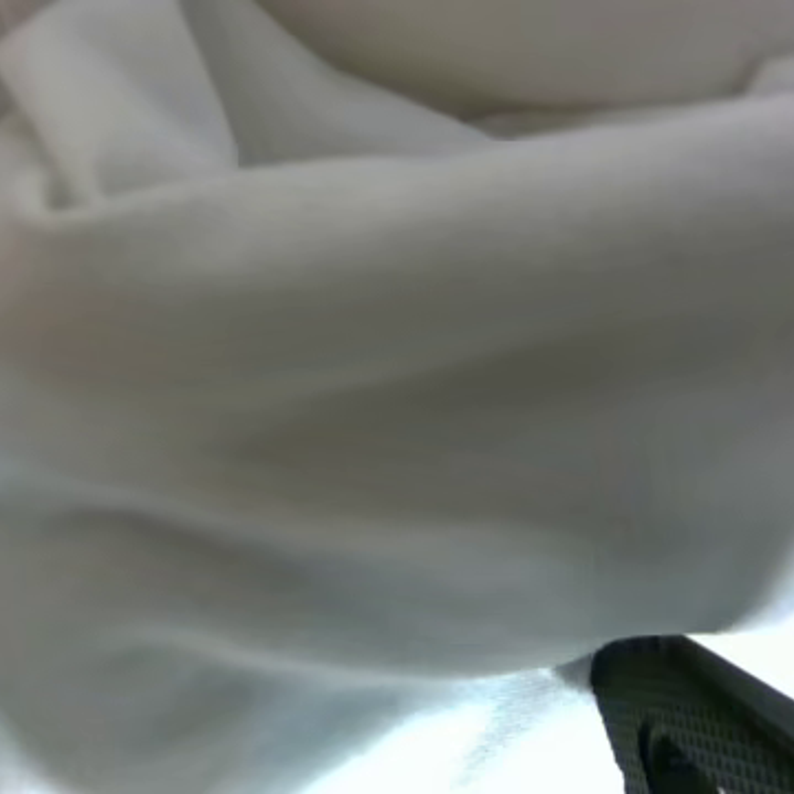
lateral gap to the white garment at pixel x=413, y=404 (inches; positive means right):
0.4
